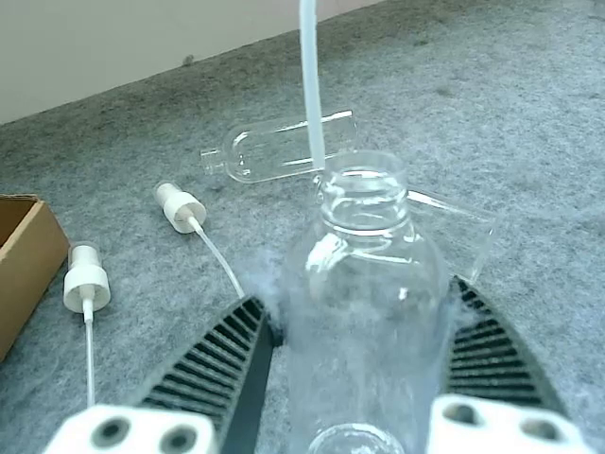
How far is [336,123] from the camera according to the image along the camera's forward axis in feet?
0.992

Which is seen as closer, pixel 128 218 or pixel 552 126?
pixel 128 218

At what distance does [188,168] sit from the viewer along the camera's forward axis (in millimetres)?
331

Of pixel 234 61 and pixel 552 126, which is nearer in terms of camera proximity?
pixel 552 126

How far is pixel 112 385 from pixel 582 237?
0.280m

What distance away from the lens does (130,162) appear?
0.341 metres

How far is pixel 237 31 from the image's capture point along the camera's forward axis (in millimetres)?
477

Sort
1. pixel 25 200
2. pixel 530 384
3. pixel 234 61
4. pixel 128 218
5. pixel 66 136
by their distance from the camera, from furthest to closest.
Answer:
pixel 234 61, pixel 66 136, pixel 128 218, pixel 25 200, pixel 530 384

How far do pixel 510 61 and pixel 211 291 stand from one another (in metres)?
0.381

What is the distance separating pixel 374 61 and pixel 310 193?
0.707 feet

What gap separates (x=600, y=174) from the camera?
30.3 centimetres

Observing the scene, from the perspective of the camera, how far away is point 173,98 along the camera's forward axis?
40.7cm

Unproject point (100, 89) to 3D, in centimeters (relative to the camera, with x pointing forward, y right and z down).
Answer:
(42.7, -20.1, -13.6)

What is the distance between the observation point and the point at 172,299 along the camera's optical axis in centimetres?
24.5

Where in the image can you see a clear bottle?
[364,284]

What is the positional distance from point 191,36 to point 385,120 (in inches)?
9.18

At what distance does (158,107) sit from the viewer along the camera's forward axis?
39.7 centimetres

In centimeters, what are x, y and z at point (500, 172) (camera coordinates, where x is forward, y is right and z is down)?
(30.9, 14.3, -3.9)
